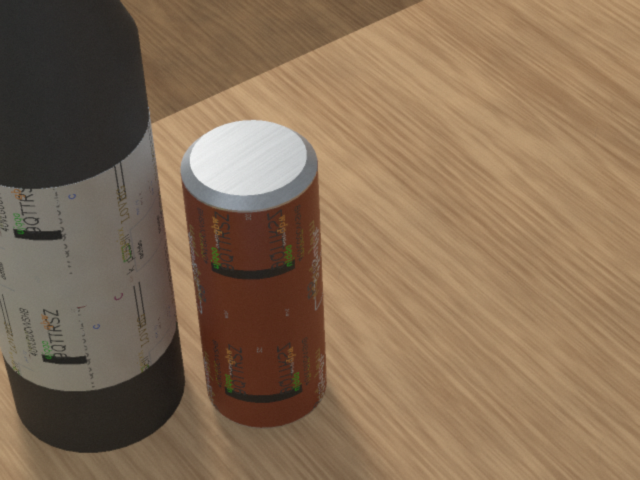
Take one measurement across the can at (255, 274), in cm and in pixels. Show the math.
Physical size ≈ 5.2 cm
Opposite edges: (193, 277), (321, 271)
Size in the image = √((321 - 193)² + (277 - 271)²) = 128 px
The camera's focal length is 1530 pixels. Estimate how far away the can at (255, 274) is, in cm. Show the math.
Depth = focal length · physical size / size in the image = 1530 · 5.2 / 128 = 62.2 cm
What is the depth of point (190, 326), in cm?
70.8
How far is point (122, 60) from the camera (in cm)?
54.3
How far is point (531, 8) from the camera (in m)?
0.887
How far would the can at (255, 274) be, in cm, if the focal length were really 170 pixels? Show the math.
Depth = focal length · physical size / size in the image = 170 · 5.2 / 128 = 6.9 cm
